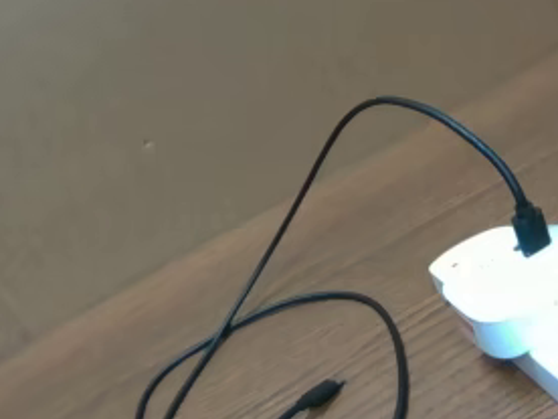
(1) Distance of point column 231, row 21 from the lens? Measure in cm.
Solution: 58.5 cm
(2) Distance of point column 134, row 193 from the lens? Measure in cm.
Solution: 61.2 cm
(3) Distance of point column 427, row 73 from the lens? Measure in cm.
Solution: 64.2 cm
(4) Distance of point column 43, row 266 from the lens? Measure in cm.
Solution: 61.4 cm
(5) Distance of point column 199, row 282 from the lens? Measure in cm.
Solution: 57.6 cm
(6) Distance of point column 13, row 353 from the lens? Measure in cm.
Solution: 62.8 cm
